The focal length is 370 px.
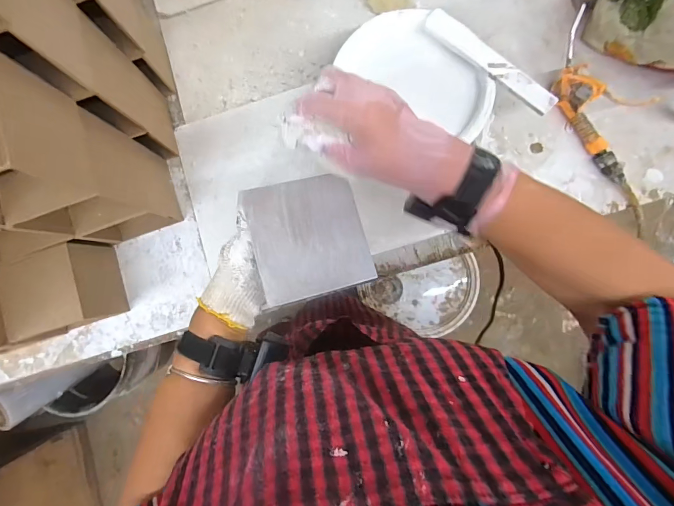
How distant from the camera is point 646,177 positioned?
0.609 meters

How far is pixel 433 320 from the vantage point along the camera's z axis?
38.19 inches

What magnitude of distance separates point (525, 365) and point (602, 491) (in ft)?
0.321

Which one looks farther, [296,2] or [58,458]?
[58,458]

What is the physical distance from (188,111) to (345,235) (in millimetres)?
429

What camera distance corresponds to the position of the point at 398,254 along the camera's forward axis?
593mm

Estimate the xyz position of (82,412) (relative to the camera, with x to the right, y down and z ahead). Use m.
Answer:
(-0.653, 0.407, 0.919)

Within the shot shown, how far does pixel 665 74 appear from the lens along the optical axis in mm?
584

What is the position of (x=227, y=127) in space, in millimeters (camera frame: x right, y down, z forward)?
(-181, -206, 589)

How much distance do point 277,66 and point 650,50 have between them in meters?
0.543

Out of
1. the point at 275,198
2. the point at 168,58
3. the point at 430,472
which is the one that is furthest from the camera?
the point at 168,58

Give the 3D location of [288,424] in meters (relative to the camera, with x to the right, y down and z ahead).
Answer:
(-0.033, 0.111, 0.245)

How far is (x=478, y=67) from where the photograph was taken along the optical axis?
50.8 cm

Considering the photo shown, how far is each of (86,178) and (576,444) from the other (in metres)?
0.496

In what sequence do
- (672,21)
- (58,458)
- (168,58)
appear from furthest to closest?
(58,458)
(168,58)
(672,21)

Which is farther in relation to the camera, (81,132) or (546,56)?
(546,56)

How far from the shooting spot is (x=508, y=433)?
228 millimetres

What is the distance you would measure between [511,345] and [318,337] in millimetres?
979

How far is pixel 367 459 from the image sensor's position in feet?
0.730

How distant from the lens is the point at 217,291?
0.352 m

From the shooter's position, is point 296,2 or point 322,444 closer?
point 322,444

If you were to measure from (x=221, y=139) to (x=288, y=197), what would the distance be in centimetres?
31.5

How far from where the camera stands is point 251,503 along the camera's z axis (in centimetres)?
20.6
